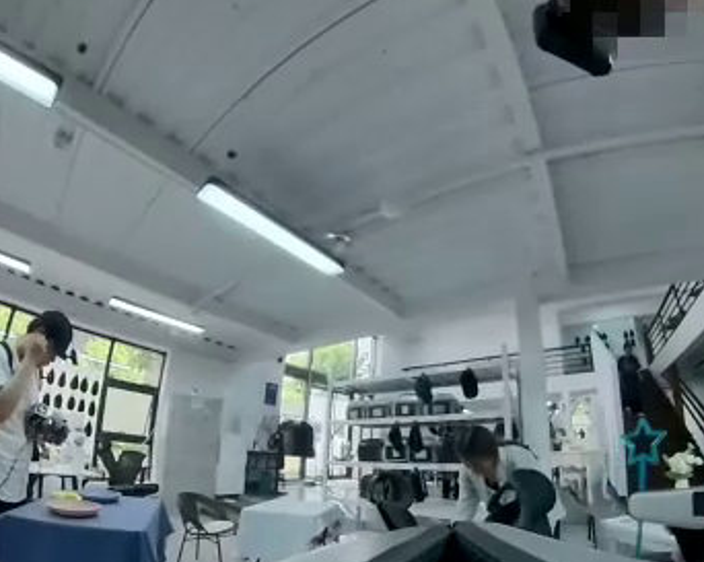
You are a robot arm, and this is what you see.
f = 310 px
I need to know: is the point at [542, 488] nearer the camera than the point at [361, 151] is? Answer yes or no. Yes.
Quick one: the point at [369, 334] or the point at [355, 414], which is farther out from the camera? The point at [369, 334].
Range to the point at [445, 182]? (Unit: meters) 2.14 m.
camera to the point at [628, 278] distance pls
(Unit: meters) 2.19 m.
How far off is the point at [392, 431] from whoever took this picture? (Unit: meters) 2.56 m.
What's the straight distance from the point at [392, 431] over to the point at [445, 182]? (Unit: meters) 2.11 m.
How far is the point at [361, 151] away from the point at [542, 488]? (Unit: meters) 2.08 m.
